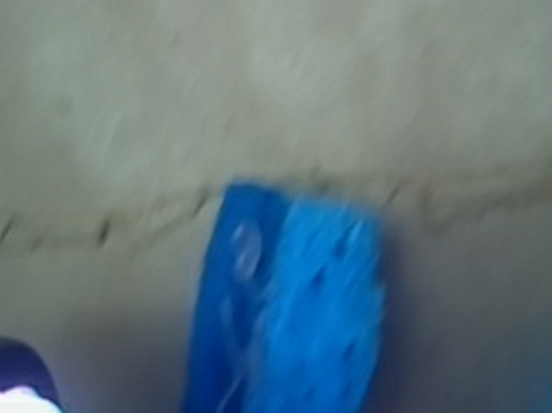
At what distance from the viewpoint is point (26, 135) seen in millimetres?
111

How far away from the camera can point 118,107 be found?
10.8 cm

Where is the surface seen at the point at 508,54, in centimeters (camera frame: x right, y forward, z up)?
(3.3, 9.7, 2.1)

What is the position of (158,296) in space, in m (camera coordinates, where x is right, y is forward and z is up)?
(-0.018, 0.110, -0.014)

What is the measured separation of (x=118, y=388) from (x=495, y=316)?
0.192 feet

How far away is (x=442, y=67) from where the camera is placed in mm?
99

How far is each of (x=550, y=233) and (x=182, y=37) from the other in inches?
2.41

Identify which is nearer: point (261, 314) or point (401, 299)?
point (261, 314)

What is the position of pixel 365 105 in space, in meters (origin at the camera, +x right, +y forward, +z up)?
(0.013, 0.102, 0.015)

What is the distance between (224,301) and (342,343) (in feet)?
0.05

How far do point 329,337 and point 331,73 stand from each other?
0.04 metres

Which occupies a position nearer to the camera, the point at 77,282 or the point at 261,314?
the point at 261,314

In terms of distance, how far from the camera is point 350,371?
84 millimetres

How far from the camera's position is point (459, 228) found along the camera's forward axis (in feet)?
0.33

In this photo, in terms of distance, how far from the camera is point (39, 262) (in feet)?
0.37

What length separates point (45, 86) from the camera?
0.11 meters

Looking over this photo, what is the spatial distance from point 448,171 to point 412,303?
0.02 metres

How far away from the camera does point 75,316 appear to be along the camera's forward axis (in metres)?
0.11

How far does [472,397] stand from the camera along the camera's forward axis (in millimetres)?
103
